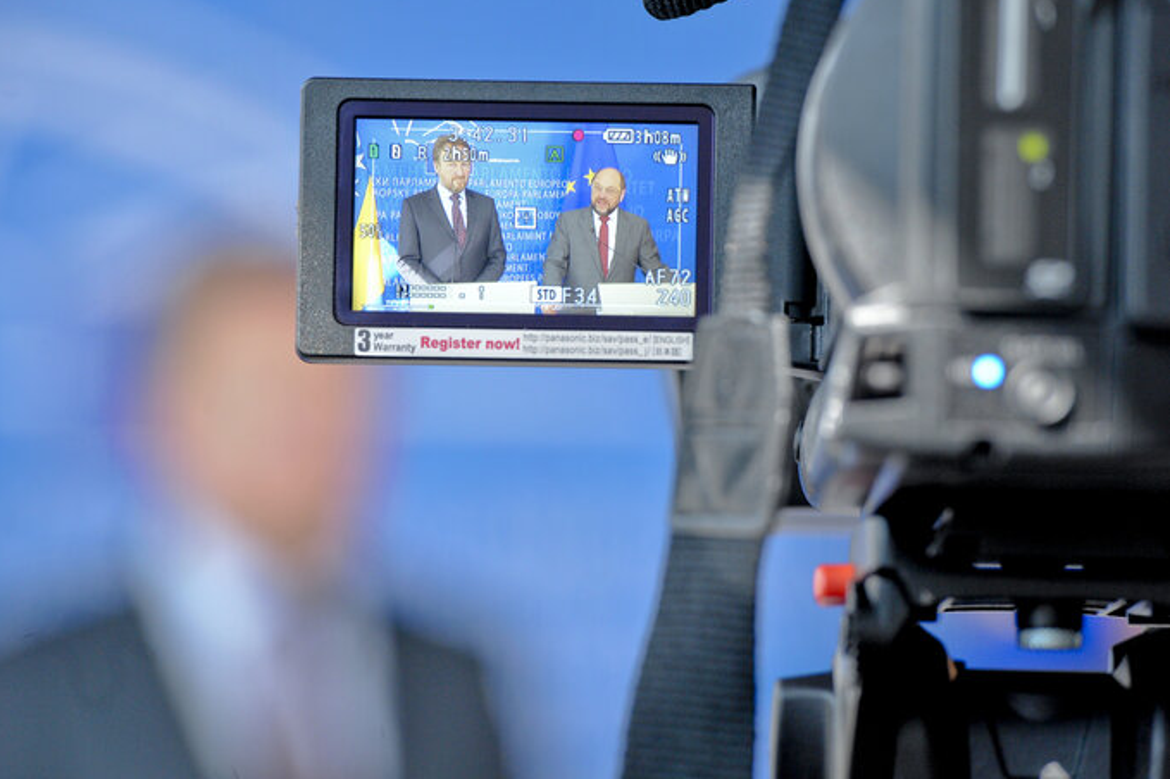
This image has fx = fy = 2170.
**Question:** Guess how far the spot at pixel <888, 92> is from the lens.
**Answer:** Approx. 35.8 cm.

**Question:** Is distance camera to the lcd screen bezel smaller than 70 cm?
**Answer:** Yep.

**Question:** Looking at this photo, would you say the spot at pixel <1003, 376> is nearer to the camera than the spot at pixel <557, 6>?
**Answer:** Yep.

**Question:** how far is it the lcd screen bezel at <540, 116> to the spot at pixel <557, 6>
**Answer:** Approx. 17.8 cm.

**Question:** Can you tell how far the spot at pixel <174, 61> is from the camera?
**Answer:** Approx. 71.0 cm.

